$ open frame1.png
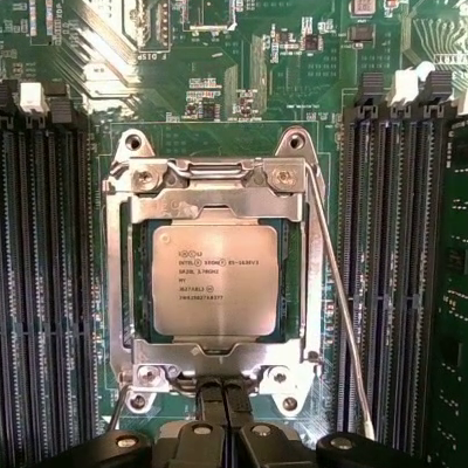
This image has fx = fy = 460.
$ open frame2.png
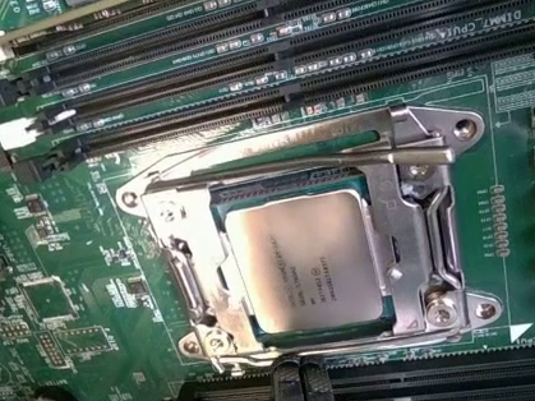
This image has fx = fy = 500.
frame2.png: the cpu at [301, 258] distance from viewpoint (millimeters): 142
